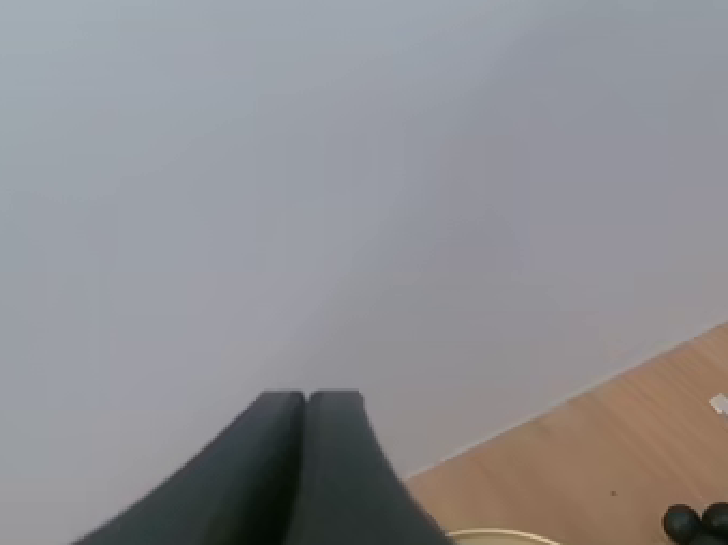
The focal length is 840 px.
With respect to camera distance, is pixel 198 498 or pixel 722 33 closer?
pixel 198 498

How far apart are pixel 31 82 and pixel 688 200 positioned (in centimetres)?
40.6

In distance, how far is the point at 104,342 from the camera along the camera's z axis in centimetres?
46.9

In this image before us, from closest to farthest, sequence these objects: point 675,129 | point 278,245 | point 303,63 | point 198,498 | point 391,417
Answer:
point 198,498 < point 303,63 < point 278,245 < point 675,129 < point 391,417

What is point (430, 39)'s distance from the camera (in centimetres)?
43.8

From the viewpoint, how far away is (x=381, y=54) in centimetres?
43.5

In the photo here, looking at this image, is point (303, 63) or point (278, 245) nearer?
point (303, 63)

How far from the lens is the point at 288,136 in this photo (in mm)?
441

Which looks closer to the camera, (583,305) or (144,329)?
(144,329)

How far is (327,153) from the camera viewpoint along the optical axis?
1.487 feet

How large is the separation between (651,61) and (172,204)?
29.0cm

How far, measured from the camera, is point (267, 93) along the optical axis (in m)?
0.426

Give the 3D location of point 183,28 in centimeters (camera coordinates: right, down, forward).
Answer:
(-8.6, -11.7, 39.9)

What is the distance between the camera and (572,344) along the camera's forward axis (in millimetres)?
578

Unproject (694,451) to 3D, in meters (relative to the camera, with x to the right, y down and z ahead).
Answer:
(0.212, 0.115, 0.530)

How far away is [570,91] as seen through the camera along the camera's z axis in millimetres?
479

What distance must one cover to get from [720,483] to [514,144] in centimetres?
24.4

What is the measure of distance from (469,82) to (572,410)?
0.849 ft

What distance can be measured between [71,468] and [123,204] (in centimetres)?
17.2

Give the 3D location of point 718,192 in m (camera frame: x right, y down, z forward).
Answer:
(0.240, -0.055, 0.552)

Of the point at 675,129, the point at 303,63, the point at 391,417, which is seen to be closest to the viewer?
the point at 303,63

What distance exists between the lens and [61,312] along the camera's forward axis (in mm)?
453

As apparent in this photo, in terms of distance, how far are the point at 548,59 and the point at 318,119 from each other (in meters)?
0.137
